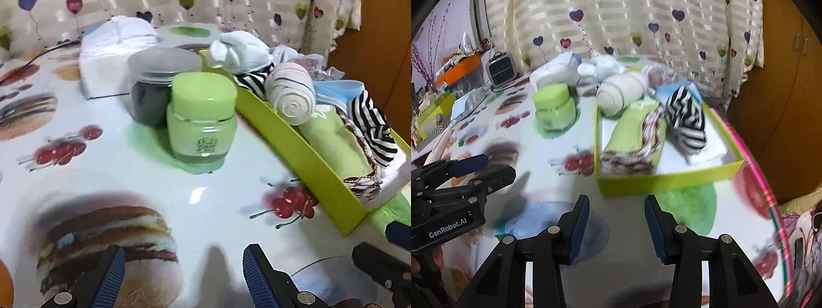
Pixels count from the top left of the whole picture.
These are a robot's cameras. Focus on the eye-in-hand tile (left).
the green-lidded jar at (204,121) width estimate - 2.0 inches
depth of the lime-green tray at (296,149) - 7.3 inches
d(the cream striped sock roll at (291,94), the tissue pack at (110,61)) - 7.2 inches
